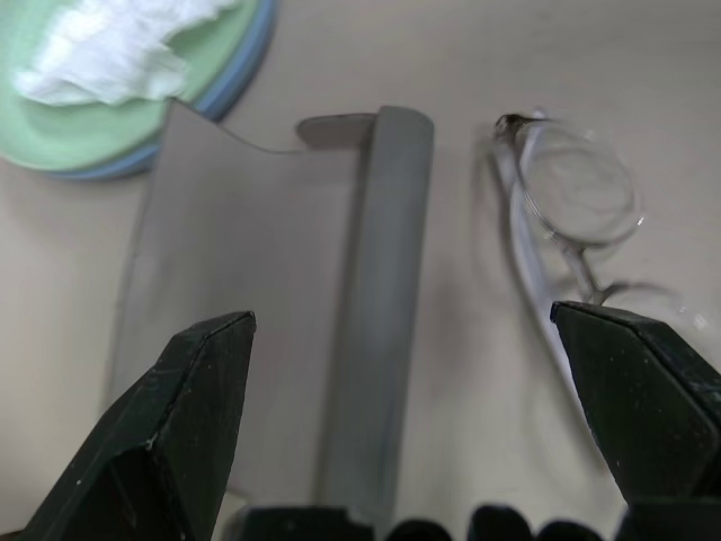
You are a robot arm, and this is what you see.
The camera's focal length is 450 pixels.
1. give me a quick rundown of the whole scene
A pale tabletop holds a green plate stacked on a blue one, with a crumpled white tissue on top. A flat grey item with a thick raised edge lies in the middle, and a pair of glasses sits to the right. Two dark gripper jaws reach in from the lower corners.
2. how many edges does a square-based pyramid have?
A square-based pyramid has eight edges.
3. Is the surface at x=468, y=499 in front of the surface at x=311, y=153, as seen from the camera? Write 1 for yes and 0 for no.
1
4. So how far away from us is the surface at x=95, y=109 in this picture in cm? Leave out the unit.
24.5
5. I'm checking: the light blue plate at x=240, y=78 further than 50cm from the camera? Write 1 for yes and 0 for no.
0
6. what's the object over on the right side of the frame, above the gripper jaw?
It's a pair of eyeglasses.
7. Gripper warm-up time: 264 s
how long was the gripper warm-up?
264 s
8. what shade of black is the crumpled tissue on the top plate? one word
White.
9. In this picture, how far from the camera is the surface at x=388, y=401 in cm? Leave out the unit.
14.7
